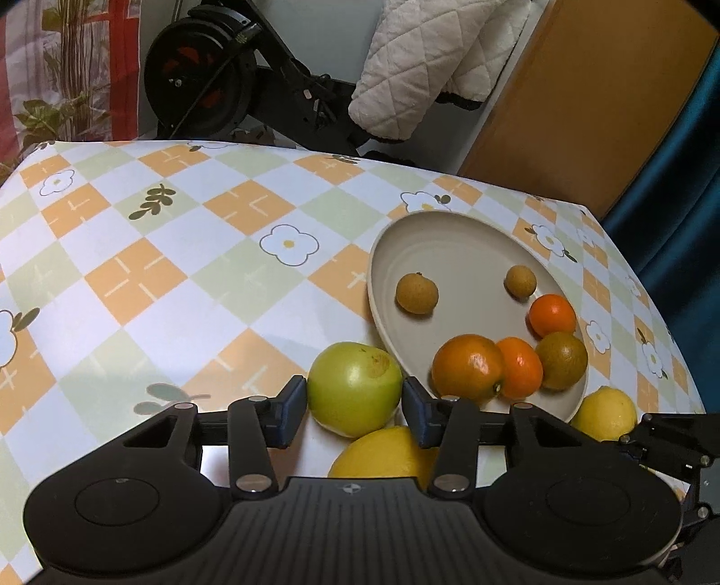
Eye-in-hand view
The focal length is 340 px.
1. 6.6 cm of clearance, enough for the yellow-green apple?
yep
2. What depth does the camera see the large lemon at?
12.3 cm from the camera.
3. Find the depth of the wooden panel.
Depth: 40.2 cm.
4. Can you tell me whether the yellow-green apple or the beige plate is closer to the camera?
The nearer one is the yellow-green apple.
5. In this image, which is closer: the exercise bike or the quilted white cover?
The quilted white cover is in front.
